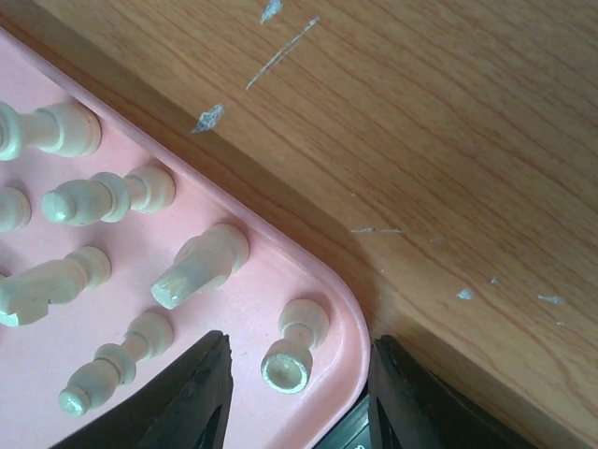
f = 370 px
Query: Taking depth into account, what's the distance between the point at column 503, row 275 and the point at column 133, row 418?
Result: 4.2 inches
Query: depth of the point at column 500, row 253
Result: 4.4 inches
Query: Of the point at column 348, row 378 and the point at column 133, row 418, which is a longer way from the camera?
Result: The point at column 348, row 378
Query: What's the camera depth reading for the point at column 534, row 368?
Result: 4.6 inches
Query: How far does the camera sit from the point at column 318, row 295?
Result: 4.9 inches
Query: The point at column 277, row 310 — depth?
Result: 5.0 inches
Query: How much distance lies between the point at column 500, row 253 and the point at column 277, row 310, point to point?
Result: 2.9 inches
